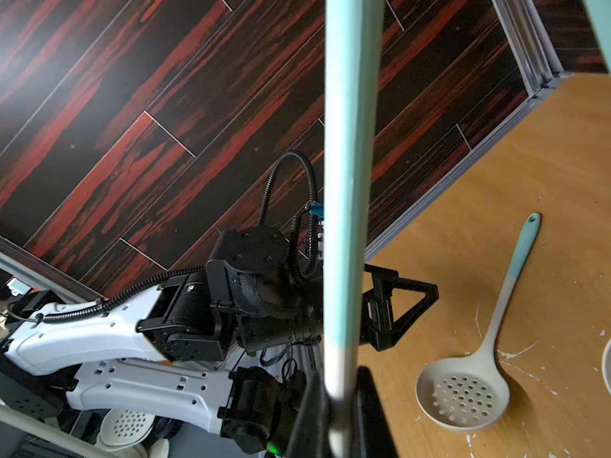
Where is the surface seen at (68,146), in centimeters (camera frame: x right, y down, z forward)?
(-42.2, -13.9, 58.7)

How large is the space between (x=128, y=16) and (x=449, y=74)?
0.597 m

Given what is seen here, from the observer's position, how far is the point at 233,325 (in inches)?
12.54

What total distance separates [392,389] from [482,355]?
140mm

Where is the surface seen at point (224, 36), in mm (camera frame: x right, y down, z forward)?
(-137, -311, 535)

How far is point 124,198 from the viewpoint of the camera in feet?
2.108

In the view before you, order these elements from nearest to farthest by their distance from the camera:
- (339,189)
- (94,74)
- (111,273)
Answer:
(339,189)
(94,74)
(111,273)

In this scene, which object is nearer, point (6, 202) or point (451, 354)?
point (451, 354)

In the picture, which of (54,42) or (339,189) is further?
(54,42)

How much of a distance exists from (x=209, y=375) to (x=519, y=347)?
1.334 ft

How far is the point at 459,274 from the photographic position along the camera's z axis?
49.1cm

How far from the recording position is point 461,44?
0.591 metres

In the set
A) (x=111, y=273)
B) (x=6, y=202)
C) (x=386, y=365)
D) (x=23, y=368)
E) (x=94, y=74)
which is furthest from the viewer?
(x=111, y=273)

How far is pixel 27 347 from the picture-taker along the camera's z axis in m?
0.371

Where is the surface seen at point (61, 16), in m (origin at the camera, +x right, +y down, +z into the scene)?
(-0.380, -0.312, 0.502)

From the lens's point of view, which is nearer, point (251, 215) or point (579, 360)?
point (579, 360)

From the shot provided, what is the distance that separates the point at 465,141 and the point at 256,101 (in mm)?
475

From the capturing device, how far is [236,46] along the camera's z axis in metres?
0.544

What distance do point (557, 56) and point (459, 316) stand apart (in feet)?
1.781

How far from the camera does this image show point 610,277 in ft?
1.114

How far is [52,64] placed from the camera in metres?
0.530

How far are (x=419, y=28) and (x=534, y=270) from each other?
1.493 feet

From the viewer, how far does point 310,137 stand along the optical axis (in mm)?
635
